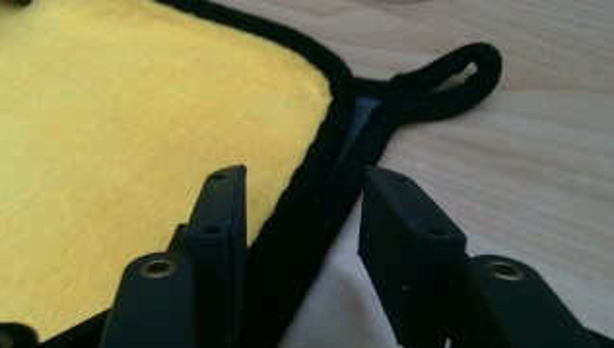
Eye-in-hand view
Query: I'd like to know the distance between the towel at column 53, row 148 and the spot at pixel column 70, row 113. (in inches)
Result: 0.6 inches
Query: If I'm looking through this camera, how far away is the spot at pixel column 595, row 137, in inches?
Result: 6.1 inches
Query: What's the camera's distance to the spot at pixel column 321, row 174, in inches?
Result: 5.3 inches
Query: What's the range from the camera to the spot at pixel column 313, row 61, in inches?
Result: 6.2 inches
